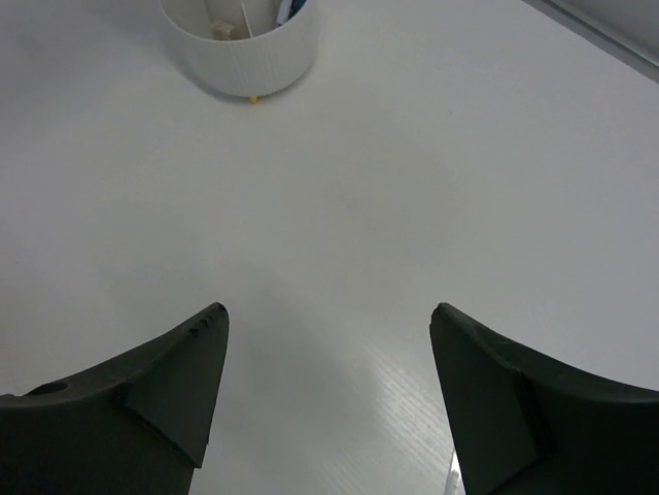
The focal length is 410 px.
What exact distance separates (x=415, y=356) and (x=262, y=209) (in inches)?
7.90

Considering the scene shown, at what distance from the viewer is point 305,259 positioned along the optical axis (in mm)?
385

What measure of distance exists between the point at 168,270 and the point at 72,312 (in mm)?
95

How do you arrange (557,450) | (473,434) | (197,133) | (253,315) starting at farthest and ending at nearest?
(197,133) → (253,315) → (473,434) → (557,450)

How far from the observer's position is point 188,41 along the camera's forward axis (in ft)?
1.20

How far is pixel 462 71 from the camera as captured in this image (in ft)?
1.48

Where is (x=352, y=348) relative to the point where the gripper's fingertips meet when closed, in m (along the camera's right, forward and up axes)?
(0.018, 0.210, -0.063)

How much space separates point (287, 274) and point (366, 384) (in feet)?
0.40

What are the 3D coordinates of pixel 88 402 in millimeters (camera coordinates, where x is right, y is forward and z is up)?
(-40, 64, -24)

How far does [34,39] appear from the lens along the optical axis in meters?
0.48

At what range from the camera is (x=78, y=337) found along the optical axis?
36.6 cm

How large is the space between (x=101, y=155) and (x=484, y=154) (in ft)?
1.32

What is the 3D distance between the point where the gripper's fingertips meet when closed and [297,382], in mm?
223

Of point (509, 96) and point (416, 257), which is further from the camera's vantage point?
point (509, 96)

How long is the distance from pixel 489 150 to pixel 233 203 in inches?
10.57

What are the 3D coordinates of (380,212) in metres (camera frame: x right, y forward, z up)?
(0.045, 0.398, 0.037)

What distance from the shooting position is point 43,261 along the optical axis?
1.278 feet

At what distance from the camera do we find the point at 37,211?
40.7 centimetres

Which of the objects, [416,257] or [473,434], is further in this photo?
[416,257]

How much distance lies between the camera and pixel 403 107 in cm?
43.6

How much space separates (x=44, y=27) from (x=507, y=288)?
601 mm

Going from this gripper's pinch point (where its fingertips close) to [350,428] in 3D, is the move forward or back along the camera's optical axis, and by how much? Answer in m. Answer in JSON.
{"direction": "forward", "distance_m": 0.189}

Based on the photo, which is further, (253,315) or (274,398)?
(253,315)

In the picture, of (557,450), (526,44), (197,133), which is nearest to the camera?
(557,450)

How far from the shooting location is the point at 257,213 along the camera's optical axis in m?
0.40

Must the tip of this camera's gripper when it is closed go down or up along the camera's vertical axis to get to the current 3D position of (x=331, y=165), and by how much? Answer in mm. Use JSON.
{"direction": "up", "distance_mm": 110}

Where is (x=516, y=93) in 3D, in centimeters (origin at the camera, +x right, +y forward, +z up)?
(19.9, 43.9, 17.1)
